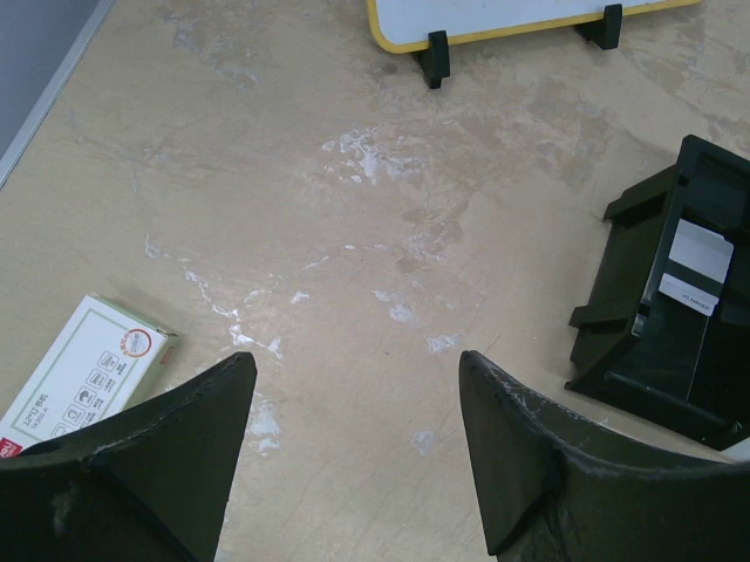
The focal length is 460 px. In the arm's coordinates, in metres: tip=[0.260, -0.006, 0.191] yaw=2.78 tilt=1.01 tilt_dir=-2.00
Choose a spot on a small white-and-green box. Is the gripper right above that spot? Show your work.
Small white-and-green box: pixel (88, 376)
Where the gripper would land: (339, 364)
Gap right in the picture: about -0.150 m
Gap up in the picture: about -0.008 m
Picture right, in the arm's axes = (cos(yaw), sin(yaw)) = (cos(2.78), sin(2.78)) = (-0.935, 0.354)
Picture up, in the arm's axes = (-sin(yaw), cos(yaw)) = (-0.354, -0.935)
Move = gap right * picture right + gap up * picture up = -0.150 * (-0.935, 0.354) + (-0.008) * (-0.354, -0.935) = (0.143, -0.046) m
Goal = tip + move = (0.260, -0.006) + (0.143, -0.046) = (0.403, -0.052) m
Length of the move = sqrt(0.143^2 + (-0.046)^2) = 0.150 m
Lined up (within 0.02 m)? 0.150 >= 0.02, so no
